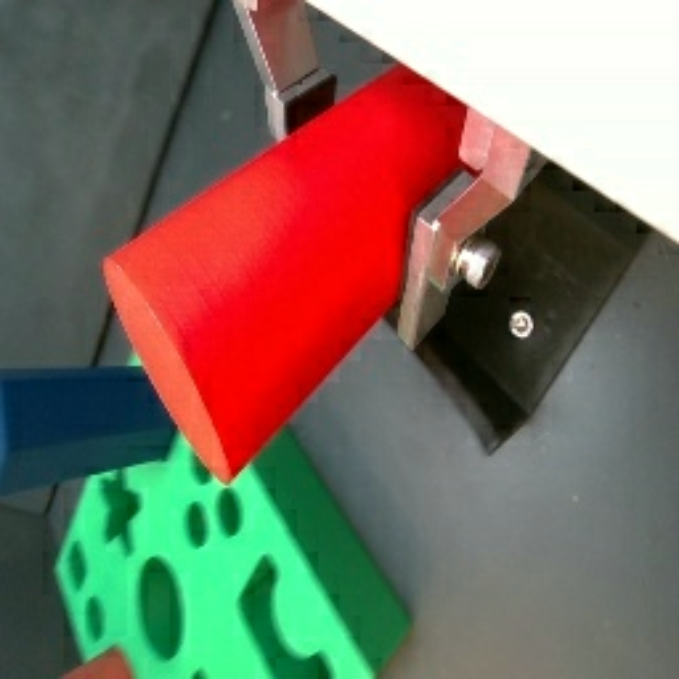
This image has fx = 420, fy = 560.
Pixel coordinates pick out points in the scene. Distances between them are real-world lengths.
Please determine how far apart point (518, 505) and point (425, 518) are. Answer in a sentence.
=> Measured in 3D, the distance from point (518, 505) to point (425, 518) is 5.1 centimetres.
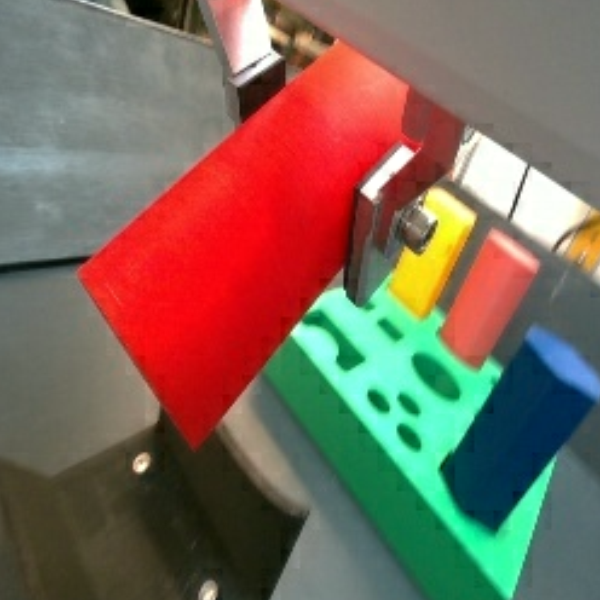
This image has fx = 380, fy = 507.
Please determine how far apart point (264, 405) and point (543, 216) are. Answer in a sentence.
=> Measured in 3D, the distance from point (264, 405) to point (543, 216) is 88.0 centimetres.
